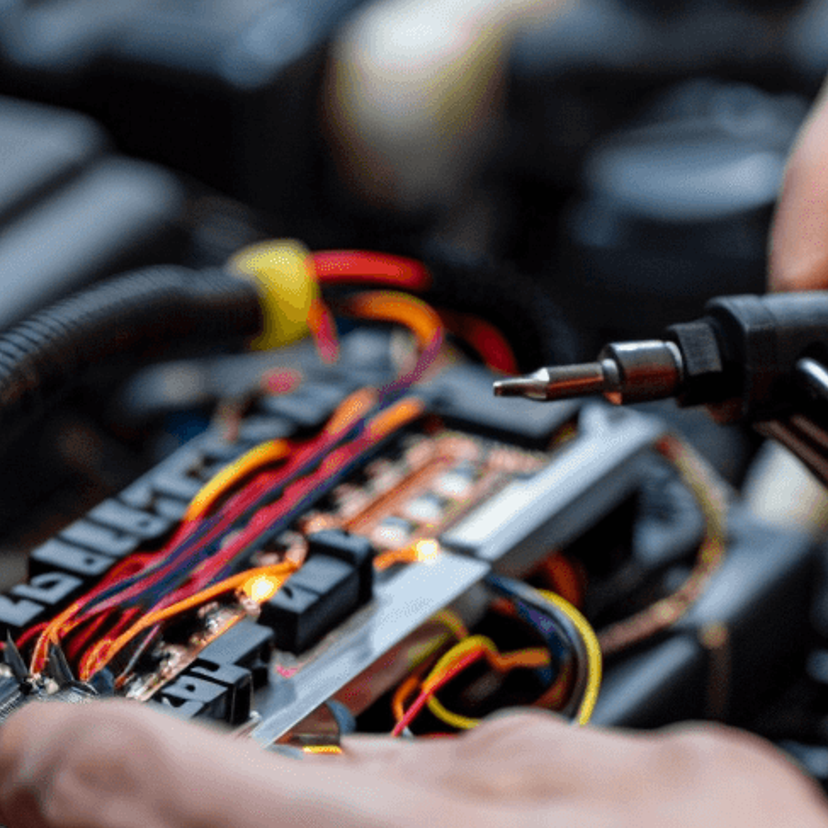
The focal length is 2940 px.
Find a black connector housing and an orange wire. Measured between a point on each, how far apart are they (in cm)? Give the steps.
Black connector housing: at (818, 332), depth ≈ 58.4 cm
Orange wire: at (179, 607), depth ≈ 54.7 cm
Difference across the image ≈ 13.2 cm
Depth difference = 58.4 - 54.7 = 3.7 cm
Distance = sqrt(difference across the image^2 + depth difference^2) = sqrt(13.2^2 + 3.7^2) = 13.7 cm
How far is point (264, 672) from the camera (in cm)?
53.4
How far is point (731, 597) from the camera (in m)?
0.652
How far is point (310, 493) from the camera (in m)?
0.590
